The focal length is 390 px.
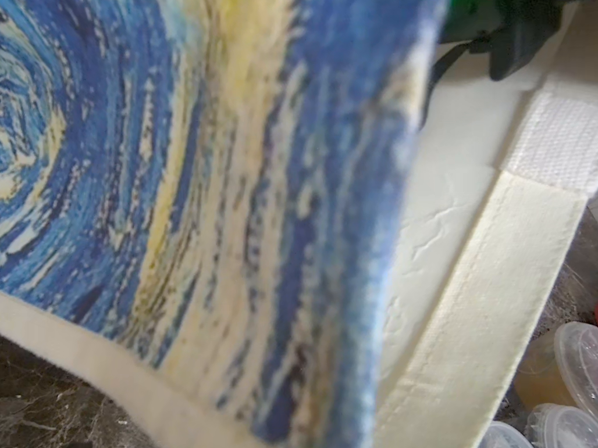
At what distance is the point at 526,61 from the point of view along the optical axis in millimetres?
184

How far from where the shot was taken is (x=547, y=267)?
0.176m

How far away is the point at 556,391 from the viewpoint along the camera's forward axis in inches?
13.85

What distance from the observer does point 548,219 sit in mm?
186

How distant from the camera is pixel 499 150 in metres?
0.204

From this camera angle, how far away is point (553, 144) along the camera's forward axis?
0.648ft

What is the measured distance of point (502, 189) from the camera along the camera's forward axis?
196 millimetres
